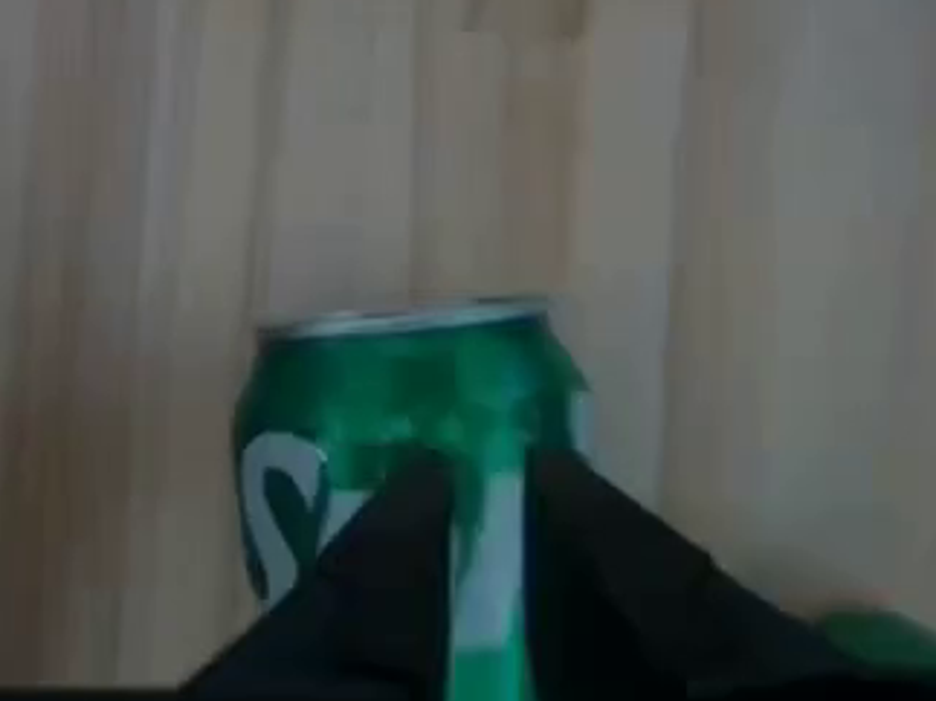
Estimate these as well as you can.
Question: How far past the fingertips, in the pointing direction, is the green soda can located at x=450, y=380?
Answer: 0.034 m

